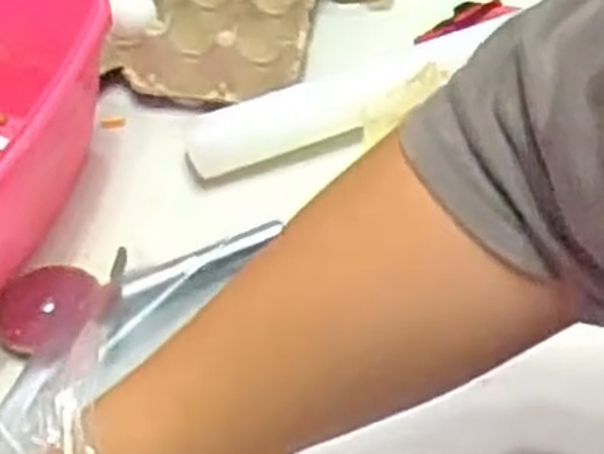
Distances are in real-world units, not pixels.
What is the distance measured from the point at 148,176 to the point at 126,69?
0.285 ft

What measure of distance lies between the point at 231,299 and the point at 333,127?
27.3 cm

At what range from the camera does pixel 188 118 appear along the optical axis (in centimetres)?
64.3

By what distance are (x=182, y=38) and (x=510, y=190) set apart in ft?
1.306

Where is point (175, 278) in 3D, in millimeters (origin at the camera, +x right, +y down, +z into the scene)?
(-72, 29, 554)

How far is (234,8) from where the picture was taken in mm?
664

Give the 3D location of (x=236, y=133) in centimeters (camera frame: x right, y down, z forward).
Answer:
(-4.2, -6.0, 62.0)

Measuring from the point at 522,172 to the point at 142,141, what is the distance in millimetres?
377

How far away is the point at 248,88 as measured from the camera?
0.641 meters

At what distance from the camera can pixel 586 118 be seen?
0.967 feet

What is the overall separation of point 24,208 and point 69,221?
0.071 meters

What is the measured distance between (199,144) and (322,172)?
8.2 cm

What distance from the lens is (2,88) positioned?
670 millimetres

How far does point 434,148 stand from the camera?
0.326 m

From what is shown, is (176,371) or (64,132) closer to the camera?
(176,371)

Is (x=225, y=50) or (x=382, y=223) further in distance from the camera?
(x=225, y=50)

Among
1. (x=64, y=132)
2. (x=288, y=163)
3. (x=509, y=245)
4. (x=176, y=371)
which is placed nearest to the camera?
(x=509, y=245)

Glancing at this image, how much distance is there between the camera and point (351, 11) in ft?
2.398

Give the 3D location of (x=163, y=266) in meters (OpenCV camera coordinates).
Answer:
(-0.081, 0.023, 0.564)

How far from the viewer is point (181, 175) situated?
623 mm

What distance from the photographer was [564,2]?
0.325 m

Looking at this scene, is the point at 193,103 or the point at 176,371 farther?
the point at 193,103

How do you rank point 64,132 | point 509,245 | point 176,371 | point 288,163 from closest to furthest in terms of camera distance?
1. point 509,245
2. point 176,371
3. point 64,132
4. point 288,163
